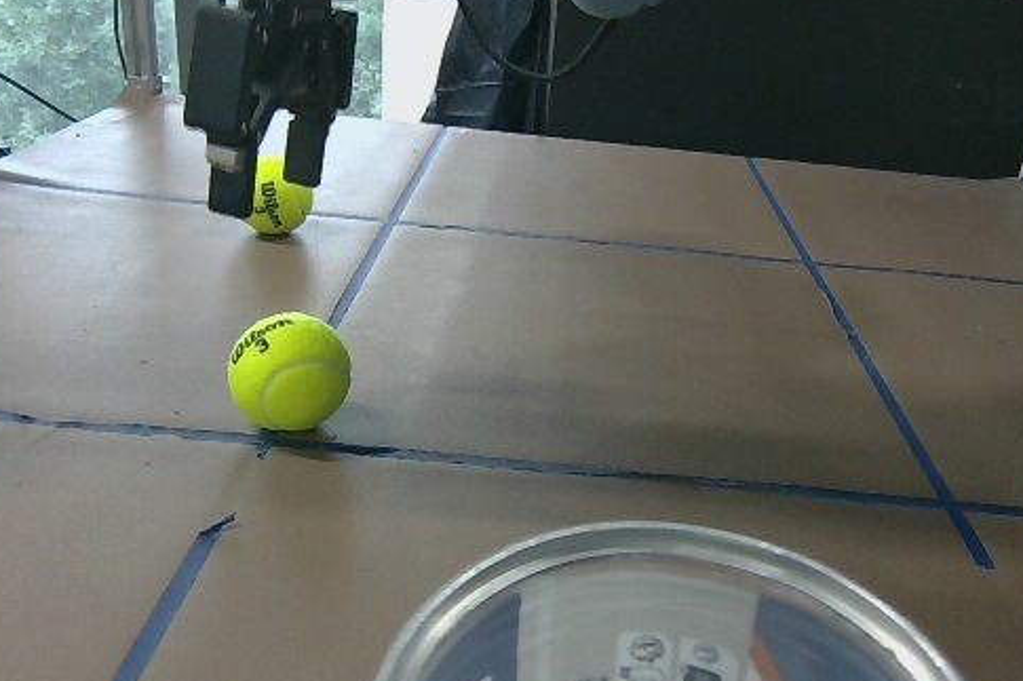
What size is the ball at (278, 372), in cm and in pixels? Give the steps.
Actual size ≈ 6.5 cm
Endpoints: (228, 372), (349, 372)
Size in the image = 349 - 228 = 121 px
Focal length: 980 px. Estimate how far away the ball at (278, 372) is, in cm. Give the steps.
Distance from the camera = focal length × actual size / size in the image = 980 × 6.5 / 121 = 52.6 cm
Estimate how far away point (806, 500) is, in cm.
56.2
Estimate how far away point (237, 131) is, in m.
0.467
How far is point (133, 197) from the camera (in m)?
0.915
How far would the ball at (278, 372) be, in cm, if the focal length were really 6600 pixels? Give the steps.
Distance from the camera = focal length × actual size / size in the image = 6600 × 6.5 / 121 = 354.5 cm
